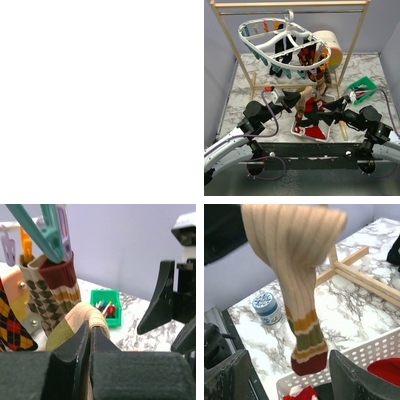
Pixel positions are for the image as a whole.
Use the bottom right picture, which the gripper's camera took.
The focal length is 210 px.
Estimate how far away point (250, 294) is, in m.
0.809
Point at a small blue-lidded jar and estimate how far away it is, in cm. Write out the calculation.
Location: (267, 307)
Edges: (260, 294), (274, 323)
Size in the image = sqrt((274 - 260)**2 + (323 - 294)**2) = 32 px
Physical size ~ 9.3 cm
Depth = focal length * physical size / size in the image = 210 * 9.3 / 32 = 61.0 cm
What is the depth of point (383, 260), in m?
0.644
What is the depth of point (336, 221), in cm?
14.6
